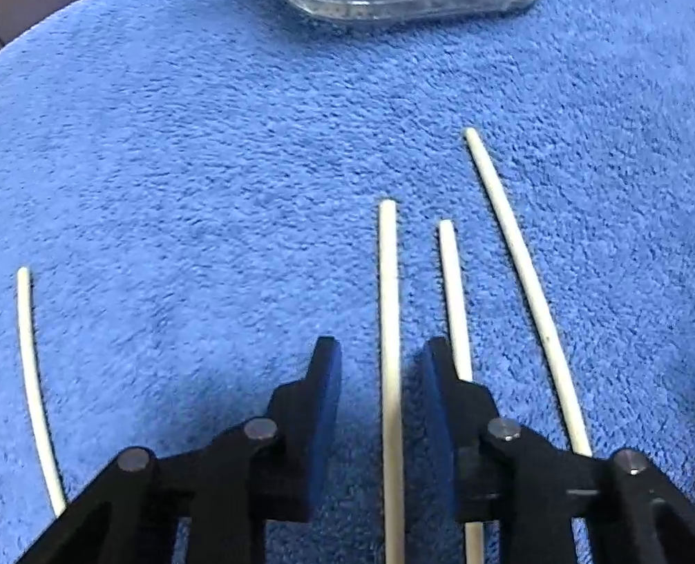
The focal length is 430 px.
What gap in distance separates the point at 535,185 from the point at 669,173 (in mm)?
78

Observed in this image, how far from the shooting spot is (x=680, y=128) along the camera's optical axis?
0.156 meters

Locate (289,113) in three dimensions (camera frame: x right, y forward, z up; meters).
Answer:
(-0.024, 0.159, 0.067)

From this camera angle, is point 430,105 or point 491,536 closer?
point 491,536

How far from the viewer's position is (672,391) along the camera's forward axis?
0.124m

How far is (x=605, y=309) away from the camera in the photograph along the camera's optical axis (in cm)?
13.5

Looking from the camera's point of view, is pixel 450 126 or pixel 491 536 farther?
pixel 450 126

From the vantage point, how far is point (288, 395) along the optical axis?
0.098 metres

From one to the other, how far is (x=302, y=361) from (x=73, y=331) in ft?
0.296

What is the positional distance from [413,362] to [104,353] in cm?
10.9

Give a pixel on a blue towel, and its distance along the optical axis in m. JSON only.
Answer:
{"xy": [224, 159], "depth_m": 0.154}

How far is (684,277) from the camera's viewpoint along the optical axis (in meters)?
0.136

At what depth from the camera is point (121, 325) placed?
5.42 inches

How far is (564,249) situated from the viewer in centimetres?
14.1

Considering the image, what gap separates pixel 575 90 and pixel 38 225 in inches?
9.94

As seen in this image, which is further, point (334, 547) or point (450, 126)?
point (450, 126)

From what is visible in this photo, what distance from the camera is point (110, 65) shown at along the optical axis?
172 mm

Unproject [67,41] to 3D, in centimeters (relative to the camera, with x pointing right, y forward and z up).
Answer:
(-17.1, 17.9, 13.4)
